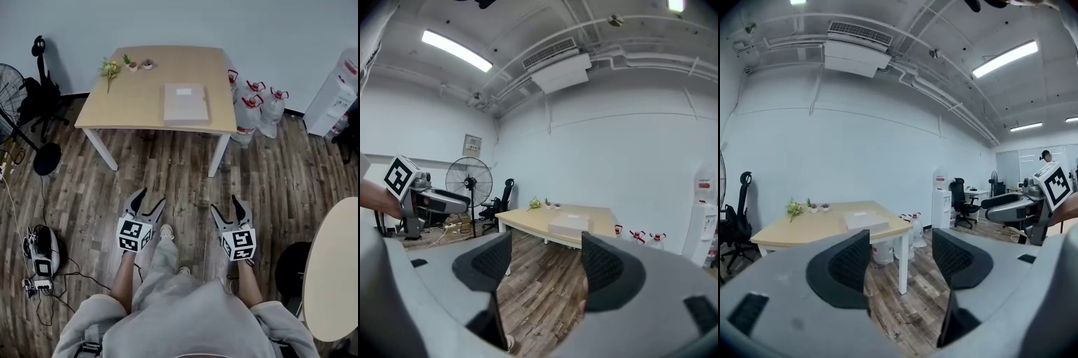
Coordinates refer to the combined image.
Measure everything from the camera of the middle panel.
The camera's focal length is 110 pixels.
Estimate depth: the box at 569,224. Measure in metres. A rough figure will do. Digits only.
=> 0.61
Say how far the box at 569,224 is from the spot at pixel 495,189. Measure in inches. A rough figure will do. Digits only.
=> 100
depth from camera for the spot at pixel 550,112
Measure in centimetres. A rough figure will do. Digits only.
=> 194
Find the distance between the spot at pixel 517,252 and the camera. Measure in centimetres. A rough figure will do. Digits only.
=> 142
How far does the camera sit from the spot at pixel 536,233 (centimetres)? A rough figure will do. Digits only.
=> 68
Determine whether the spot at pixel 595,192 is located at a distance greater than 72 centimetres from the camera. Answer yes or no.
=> yes
